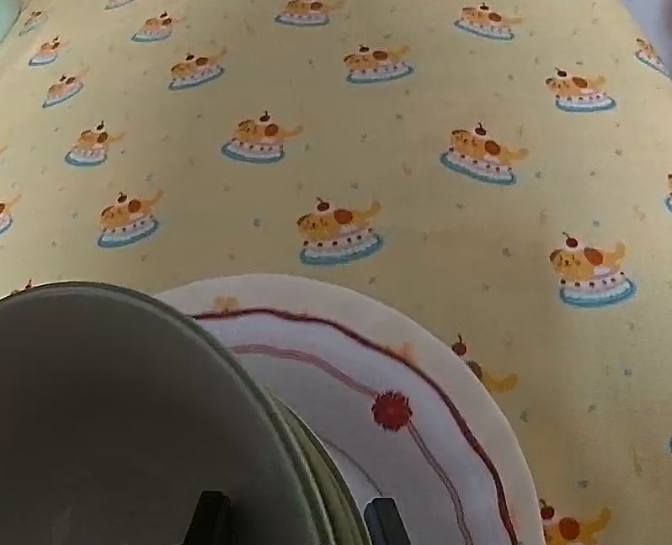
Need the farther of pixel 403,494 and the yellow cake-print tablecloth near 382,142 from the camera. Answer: yellow cake-print tablecloth near 382,142
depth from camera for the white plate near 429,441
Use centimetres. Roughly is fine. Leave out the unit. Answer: 14
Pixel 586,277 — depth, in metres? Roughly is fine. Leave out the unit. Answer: 0.21
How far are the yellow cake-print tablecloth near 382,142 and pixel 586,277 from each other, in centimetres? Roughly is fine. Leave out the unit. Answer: 12
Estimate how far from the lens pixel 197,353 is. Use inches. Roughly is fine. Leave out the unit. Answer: 3
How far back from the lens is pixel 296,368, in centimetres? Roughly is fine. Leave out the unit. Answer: 16
